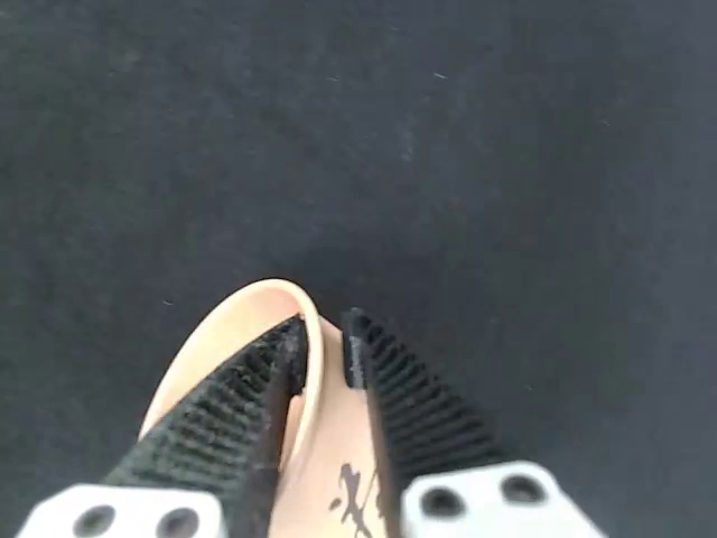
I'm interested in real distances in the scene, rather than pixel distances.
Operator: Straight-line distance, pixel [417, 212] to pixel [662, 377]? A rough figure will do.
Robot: 6 in.
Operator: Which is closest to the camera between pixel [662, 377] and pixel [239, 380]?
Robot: Pixel [239, 380].
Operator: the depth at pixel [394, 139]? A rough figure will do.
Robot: 7 in.
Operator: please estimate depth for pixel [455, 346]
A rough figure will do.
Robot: 8 in.
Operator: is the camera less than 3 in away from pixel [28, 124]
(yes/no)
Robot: No.
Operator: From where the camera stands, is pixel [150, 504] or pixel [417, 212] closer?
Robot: Pixel [150, 504].
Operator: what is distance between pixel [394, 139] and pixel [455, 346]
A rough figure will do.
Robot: 3 in.
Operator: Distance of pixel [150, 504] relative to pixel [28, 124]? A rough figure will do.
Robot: 5 in.
